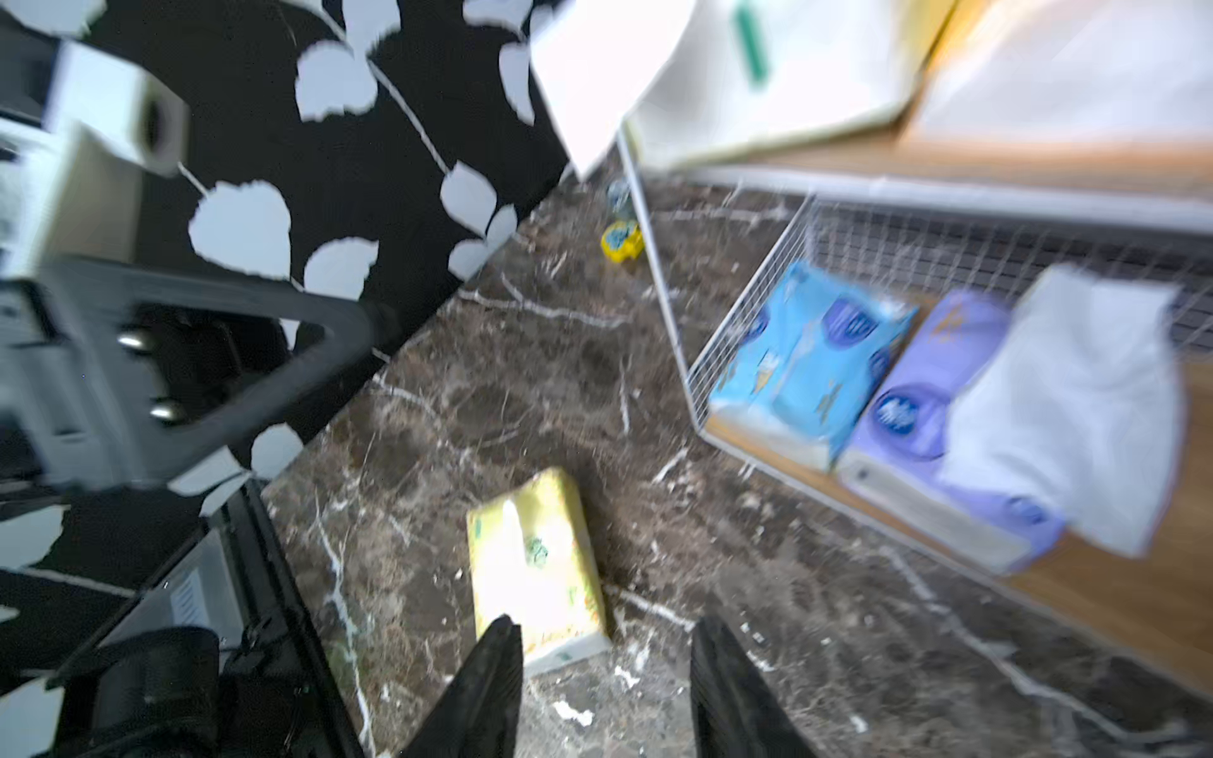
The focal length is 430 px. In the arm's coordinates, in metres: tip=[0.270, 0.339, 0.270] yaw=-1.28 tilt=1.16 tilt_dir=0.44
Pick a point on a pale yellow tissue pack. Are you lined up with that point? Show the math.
Pale yellow tissue pack: pixel (528, 535)
Where the gripper would land if it went straight down: (718, 713)
Gap right in the image ~ -0.119 m
Gap up in the image ~ 0.099 m
Image right, in the arm's axes = (cos(yaw), sin(yaw)) = (cos(-1.28), sin(-1.28)) = (0.287, -0.958)
Image up, in the arm's axes = (-sin(yaw), cos(yaw)) = (0.958, 0.287)
Move = gap right * image right + gap up * image up = -0.119 * (0.287, -0.958) + 0.099 * (0.958, 0.287) = (0.061, 0.142) m
New position = tip + move = (0.270, 0.339) + (0.061, 0.142) = (0.331, 0.481) m
Length of the move = sqrt(0.061**2 + 0.142**2) = 0.155 m
Lined up (within 0.02 m)? 0.155 >= 0.02, so no
